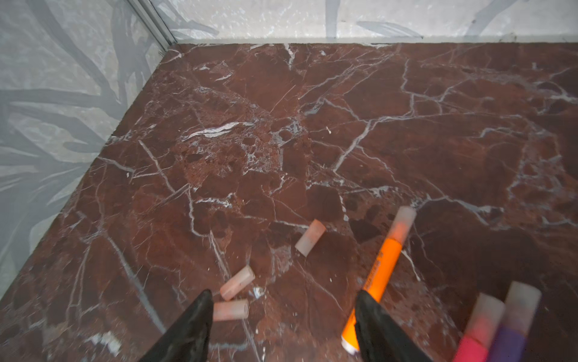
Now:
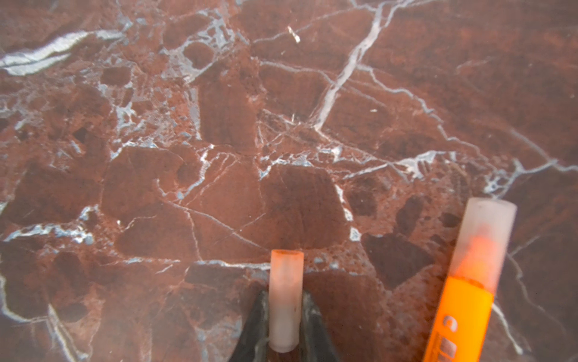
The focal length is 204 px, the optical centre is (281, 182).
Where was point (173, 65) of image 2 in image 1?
[273, 138]
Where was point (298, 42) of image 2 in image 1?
[330, 133]
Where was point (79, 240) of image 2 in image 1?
[226, 206]
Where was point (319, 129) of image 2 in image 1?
[335, 171]
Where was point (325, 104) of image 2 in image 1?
[339, 161]
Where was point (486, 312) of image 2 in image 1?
[397, 251]
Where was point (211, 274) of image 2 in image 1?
[279, 226]
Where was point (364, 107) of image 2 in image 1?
[356, 164]
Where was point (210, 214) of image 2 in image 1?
[282, 202]
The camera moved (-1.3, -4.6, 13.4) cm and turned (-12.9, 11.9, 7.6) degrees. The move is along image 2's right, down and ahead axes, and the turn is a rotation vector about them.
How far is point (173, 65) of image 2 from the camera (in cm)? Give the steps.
Same point in image 1: (273, 138)
Lens distortion: small, but non-square pixels can throw off triangulation
Depth ≈ 12.6 cm
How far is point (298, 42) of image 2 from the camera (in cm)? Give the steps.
Same point in image 1: (330, 133)
Lens distortion: small, but non-square pixels can throw off triangulation
Depth ≈ 12.1 cm
